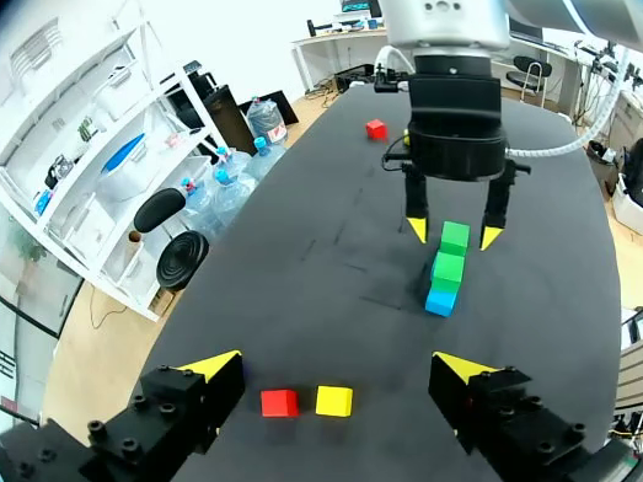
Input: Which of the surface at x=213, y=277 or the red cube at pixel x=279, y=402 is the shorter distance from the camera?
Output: the red cube at pixel x=279, y=402
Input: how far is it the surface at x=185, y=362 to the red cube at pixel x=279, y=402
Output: about 18.2 cm
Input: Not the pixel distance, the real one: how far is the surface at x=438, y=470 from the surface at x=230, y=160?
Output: about 151.8 cm
